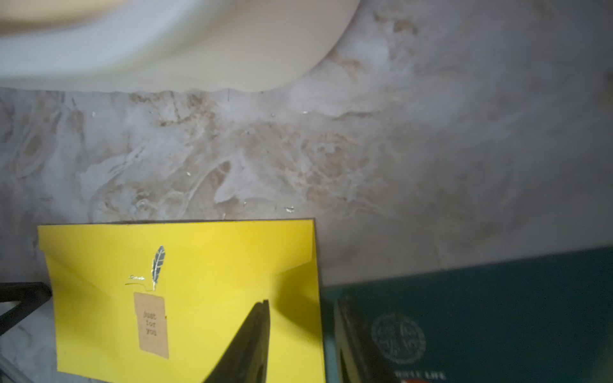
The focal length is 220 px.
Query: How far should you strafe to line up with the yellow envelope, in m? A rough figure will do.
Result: left: 0.04
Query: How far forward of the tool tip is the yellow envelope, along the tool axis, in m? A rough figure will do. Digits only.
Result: 0.02
